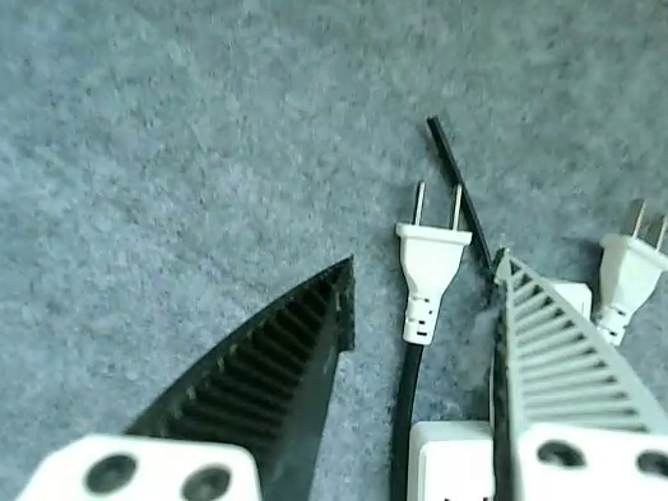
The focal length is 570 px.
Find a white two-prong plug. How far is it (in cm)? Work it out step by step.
Pixel: (431, 249)
Opposite edges: (401, 265), (460, 261)
Size in pixels = sqrt((460 - 401)^2 + (265 - 261)^2) = 59 px
Physical size ≈ 1.8 cm
Distance from the camera = focal length * physical size / size in pixels = 570 * 1.8 / 59 = 17.4 cm
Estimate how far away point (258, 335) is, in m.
0.109
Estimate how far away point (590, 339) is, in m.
0.102
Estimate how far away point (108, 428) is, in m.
0.176
